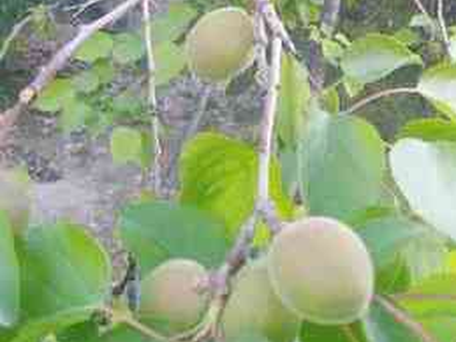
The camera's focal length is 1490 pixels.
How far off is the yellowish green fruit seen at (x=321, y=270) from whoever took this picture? ~19.1 inches
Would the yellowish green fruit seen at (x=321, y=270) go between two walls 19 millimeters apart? No
